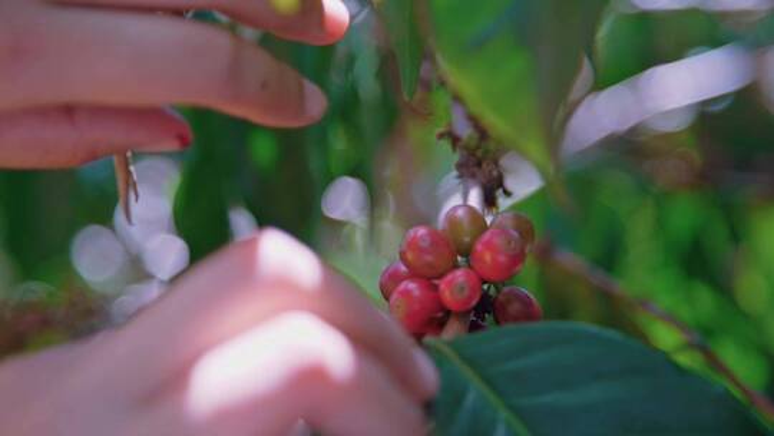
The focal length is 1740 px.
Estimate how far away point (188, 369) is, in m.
0.29
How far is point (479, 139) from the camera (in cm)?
46.3
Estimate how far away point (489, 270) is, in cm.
43.7
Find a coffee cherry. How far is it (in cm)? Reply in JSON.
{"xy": [498, 254], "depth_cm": 43.9}
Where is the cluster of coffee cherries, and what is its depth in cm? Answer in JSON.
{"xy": [460, 273], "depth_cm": 43.0}
